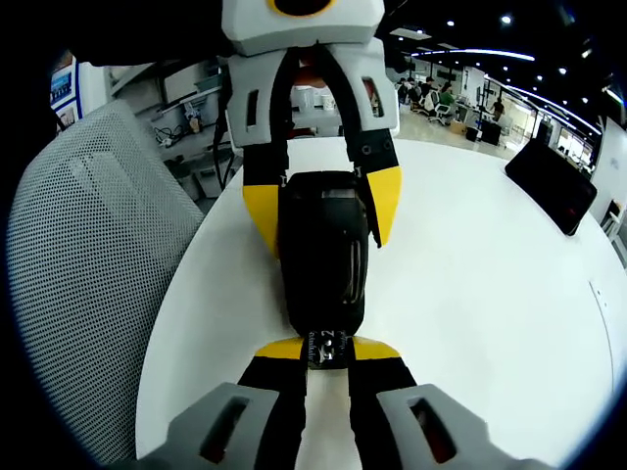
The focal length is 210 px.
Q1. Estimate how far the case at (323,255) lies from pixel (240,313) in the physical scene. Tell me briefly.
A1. Estimated: 9.1 cm.

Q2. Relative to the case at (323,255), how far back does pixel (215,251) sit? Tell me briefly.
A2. 9.5 cm behind.

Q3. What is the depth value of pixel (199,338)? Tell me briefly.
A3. Depth: 12.3 cm.

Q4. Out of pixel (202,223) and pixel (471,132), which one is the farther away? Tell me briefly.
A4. Pixel (471,132) sits farther back.

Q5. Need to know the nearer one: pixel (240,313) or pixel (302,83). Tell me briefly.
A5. Pixel (302,83) is nearer.

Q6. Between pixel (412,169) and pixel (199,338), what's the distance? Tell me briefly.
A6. Straight line: 35.0 cm.

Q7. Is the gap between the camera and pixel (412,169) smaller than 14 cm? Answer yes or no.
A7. no

